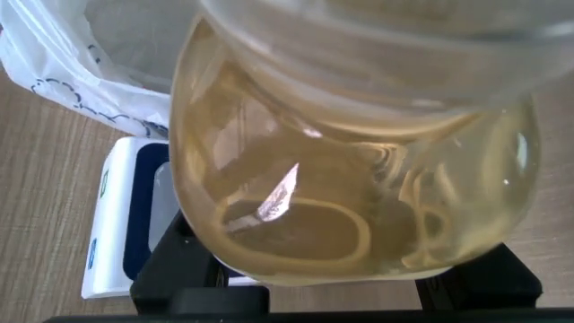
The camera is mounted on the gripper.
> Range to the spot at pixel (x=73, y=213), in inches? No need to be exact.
8 inches
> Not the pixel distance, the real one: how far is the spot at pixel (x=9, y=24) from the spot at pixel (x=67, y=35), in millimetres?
37 millimetres
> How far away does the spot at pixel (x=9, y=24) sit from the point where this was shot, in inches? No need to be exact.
8 inches
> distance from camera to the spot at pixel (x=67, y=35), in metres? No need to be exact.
0.20 metres
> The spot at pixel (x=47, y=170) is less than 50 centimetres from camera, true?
Yes
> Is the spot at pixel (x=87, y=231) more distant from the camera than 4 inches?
Yes
